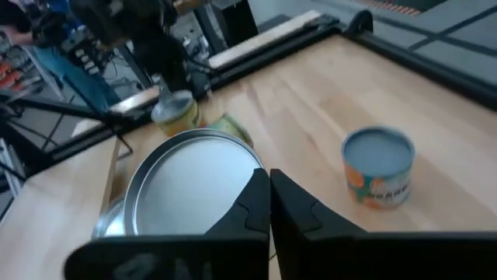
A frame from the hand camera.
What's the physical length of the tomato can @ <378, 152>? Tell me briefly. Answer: About 8.3 cm.
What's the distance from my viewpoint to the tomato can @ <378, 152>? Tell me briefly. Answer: Roughly 24.3 cm.
